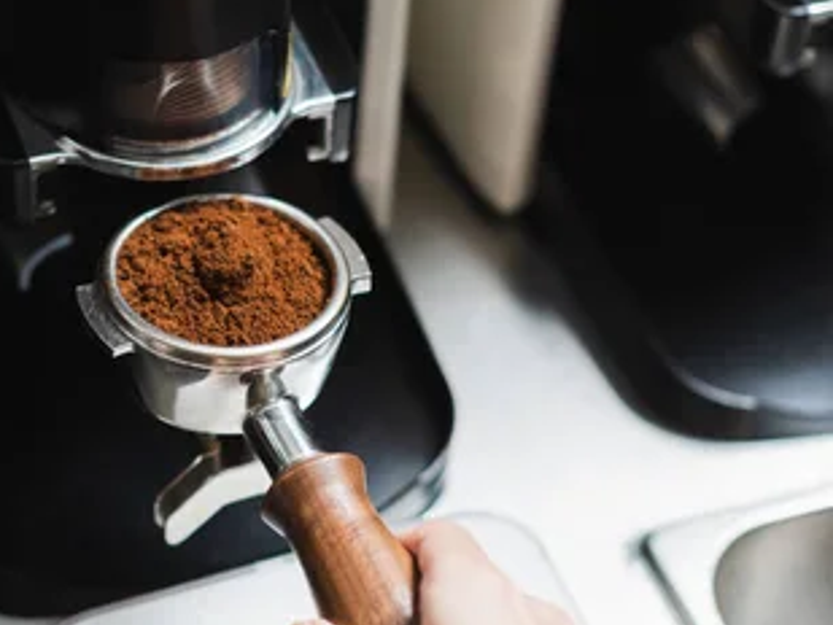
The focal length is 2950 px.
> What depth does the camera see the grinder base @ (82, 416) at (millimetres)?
864 mm.
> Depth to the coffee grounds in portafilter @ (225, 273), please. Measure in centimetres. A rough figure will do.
77 cm.
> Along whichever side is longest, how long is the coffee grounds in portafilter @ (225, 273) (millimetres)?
56 mm.
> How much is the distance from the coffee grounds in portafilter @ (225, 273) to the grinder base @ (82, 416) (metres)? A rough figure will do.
0.11 m.
